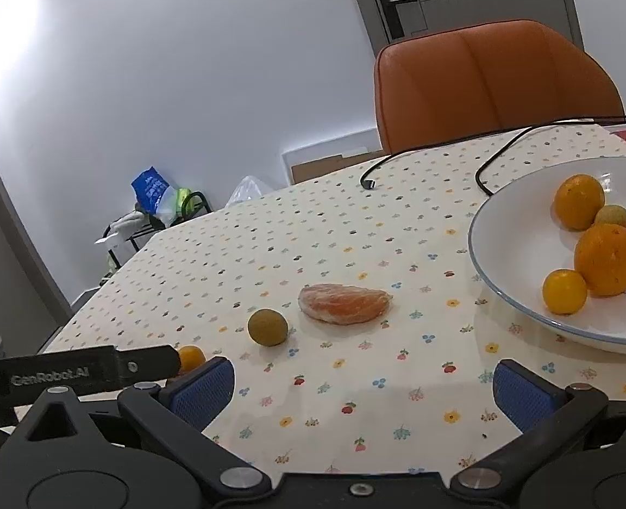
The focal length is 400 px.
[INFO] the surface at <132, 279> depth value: 50.1 centimeters
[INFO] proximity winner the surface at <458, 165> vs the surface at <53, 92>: the surface at <458, 165>
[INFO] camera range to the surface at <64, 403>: 7.5 centimeters
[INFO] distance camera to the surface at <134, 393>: 8.4 centimeters
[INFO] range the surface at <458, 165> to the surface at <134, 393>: 43.8 centimeters
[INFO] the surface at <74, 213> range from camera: 227.4 centimeters
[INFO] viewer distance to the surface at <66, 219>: 232.2 centimeters
